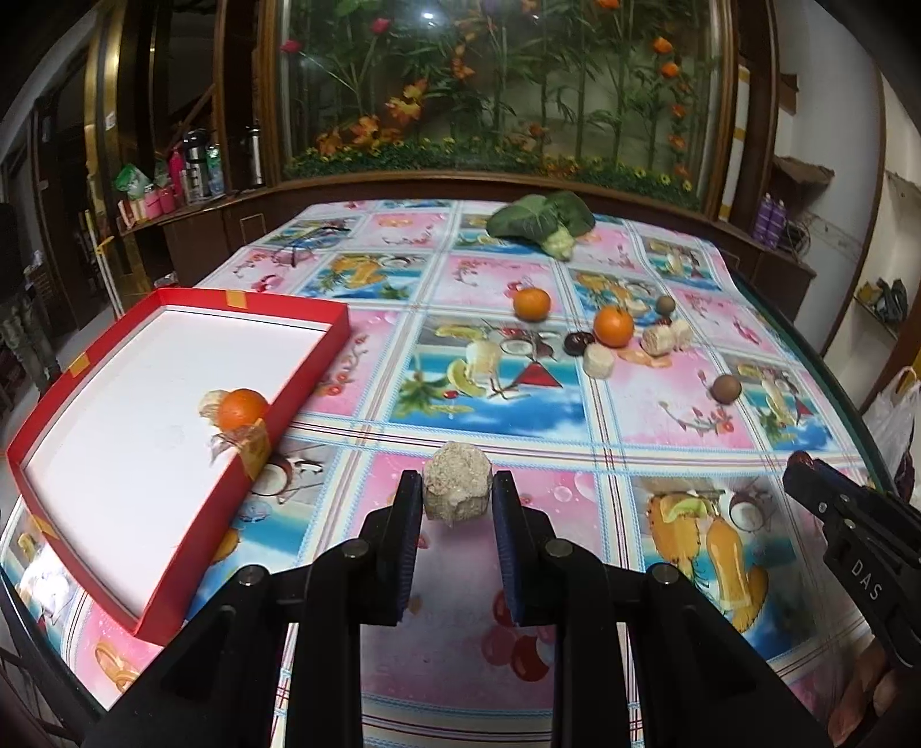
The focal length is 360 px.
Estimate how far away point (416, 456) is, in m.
0.193
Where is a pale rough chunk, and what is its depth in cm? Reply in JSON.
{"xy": [456, 488], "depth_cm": 11.3}
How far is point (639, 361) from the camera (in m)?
0.265
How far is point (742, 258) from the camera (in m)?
1.009
